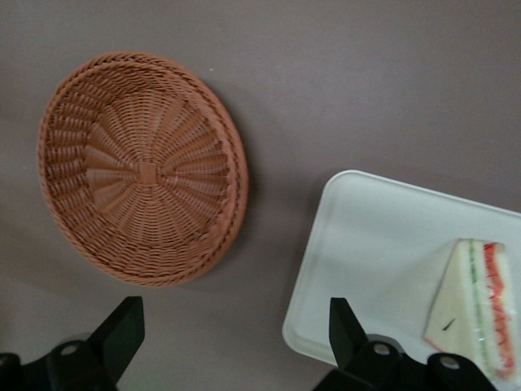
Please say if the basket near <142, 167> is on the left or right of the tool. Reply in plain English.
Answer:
Left, judging by the image.
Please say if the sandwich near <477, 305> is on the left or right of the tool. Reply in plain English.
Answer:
Right, judging by the image.
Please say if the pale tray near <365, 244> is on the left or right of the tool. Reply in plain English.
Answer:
Right, judging by the image.
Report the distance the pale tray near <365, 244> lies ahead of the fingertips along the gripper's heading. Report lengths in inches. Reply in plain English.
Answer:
9.1 in from the fingertips.
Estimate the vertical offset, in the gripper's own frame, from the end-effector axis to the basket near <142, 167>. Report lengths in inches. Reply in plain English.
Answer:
The gripper's vertical error to the basket near <142, 167>, expressed in its own frame, is 2.0 in up.
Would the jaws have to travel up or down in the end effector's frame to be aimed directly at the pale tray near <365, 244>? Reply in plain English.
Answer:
Move the gripper down.
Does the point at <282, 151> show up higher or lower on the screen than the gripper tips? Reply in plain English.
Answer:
In the frame, the point at <282, 151> appears higher than the gripper tips.
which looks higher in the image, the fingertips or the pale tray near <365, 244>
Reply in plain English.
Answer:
In the image, the pale tray near <365, 244> appears higher than the fingertips.
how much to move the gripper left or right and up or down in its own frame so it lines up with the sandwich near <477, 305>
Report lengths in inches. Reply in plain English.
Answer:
Go 9.5 in to the right and 3.5 in down.
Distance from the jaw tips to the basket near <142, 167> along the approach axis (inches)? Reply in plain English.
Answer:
I'd say 11.1 in.
